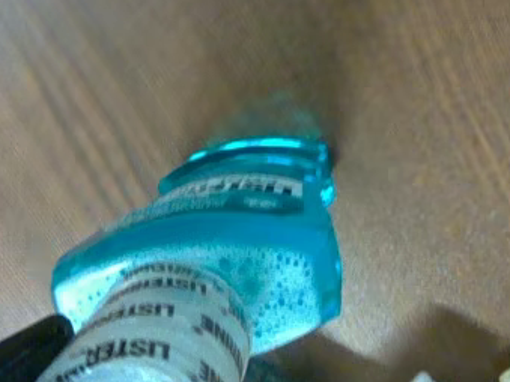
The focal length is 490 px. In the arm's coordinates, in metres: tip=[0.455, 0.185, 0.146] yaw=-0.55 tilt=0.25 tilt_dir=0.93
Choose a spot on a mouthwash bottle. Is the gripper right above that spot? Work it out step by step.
Mouthwash bottle: at (241, 241)
Going straight down, the gripper lands at: (308, 290)
Error right in the image ≈ -0.016 m
Error up in the image ≈ 0.013 m
Image right, in the arm's axes = (cos(yaw), sin(yaw)) = (cos(-0.55), sin(-0.55)) = (0.853, -0.523)
Image up, in the arm's axes = (-sin(yaw), cos(yaw)) = (0.523, 0.853)
Move = error right × image right + error up × image up = -0.016 × (0.853, -0.523) + 0.013 × (0.523, 0.853) = (-0.007, 0.019) m
New position = tip + move = (0.455, 0.185) + (-0.007, 0.019) = (0.448, 0.204) m
Distance to move = √((-0.007)² + 0.019²) = 0.02025 m
Lined up (within 0.02 m)? 0.02025 ≥ 0.02, so no
